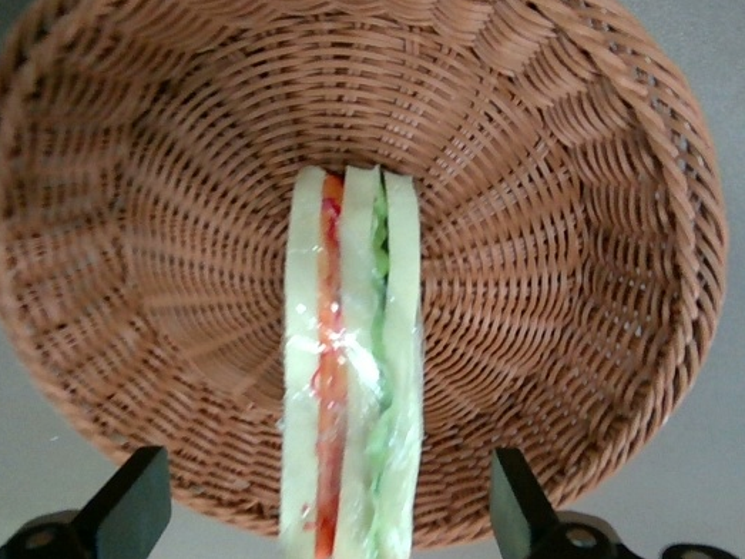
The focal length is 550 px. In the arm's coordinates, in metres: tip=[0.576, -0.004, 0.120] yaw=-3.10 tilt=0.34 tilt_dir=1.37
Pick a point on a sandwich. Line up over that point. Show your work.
Sandwich: pixel (346, 385)
Going straight down, the gripper lands at: (348, 381)
Gap right in the picture ≈ 0.000 m
Gap up in the picture ≈ -0.002 m
Picture right, in the arm's axes = (cos(yaw), sin(yaw)) = (cos(-3.10), sin(-3.10)) = (-0.999, -0.042)
Picture up, in the arm's axes = (-sin(yaw), cos(yaw)) = (0.042, -0.999)
Move = gap right × picture right + gap up × picture up = 0.000 × (-0.999, -0.042) + (-0.002) × (0.042, -0.999) = (0.000, 0.002) m
Target = tip + move = (0.576, -0.004) + (0.000, 0.002) = (0.576, -0.002) m
Distance to move = √(0.000² + 0.002²) = 0.002 m
Lined up to begin with (within 0.02 m)? 0.002 < 0.02, so yes
